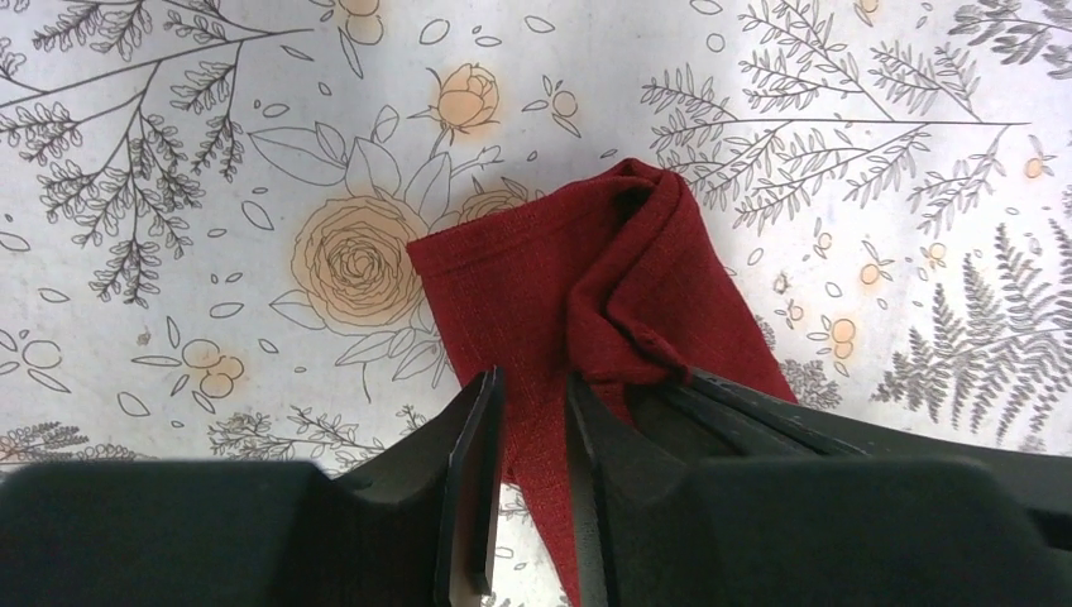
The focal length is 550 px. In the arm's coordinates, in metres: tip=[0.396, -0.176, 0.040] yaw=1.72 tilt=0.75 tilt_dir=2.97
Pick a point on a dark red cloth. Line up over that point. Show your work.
Dark red cloth: pixel (578, 283)
Going straight down, the gripper lands at: (524, 371)
Error right in the image ≈ 0.015 m
Error up in the image ≈ 0.025 m
Image right, in the arm's axes = (cos(yaw), sin(yaw)) = (cos(1.72), sin(1.72)) = (-0.149, 0.989)
Image up, in the arm's axes = (-sin(yaw), cos(yaw)) = (-0.989, -0.149)
Move = error right × image right + error up × image up = 0.015 × (-0.149, 0.989) + 0.025 × (-0.989, -0.149) = (-0.027, 0.011) m
Target = tip + move = (0.396, -0.176) + (-0.027, 0.011) = (0.369, -0.165) m
Distance to move = √((-0.027)² + 0.011²) = 0.029 m
Lined up before the move (within 0.02 m)? 0.029 ≥ 0.02, so no
